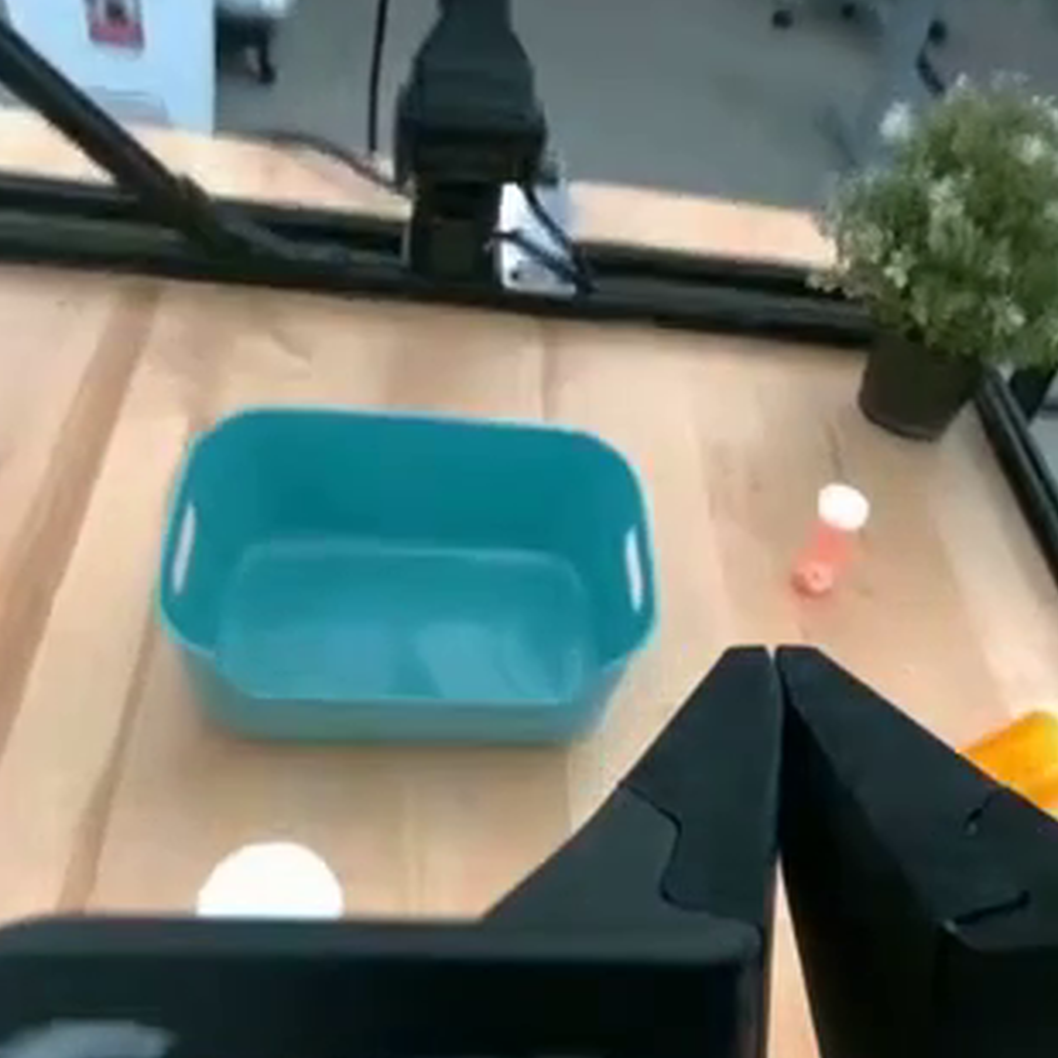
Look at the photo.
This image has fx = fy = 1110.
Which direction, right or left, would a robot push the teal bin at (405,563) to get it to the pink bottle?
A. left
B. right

B

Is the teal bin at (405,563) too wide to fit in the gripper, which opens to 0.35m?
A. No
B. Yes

A

